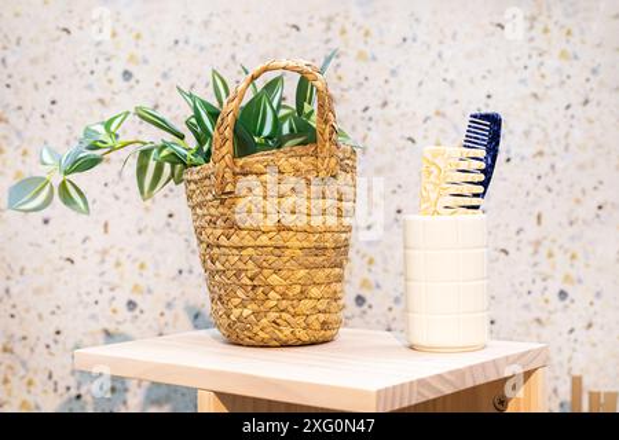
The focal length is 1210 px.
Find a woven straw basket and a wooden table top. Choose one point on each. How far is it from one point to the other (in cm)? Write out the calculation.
Woven straw basket: at (275, 250), depth ≈ 106.6 cm
Wooden table top: at (314, 366), depth ≈ 99.1 cm
Gap across the image ≈ 9.8 cm
Depth gap = 106.6 − 99.1 = 7.5 cm
Distance = √(gap across the image² + depth gap²) = √(9.8² + 7.5²) = 12.3 cm
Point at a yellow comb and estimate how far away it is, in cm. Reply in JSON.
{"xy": [451, 180], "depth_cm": 104.5}
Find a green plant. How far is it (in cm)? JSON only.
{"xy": [176, 147], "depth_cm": 112.4}
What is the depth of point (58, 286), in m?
1.426
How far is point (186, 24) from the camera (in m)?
1.417
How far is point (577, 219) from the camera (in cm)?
135.9
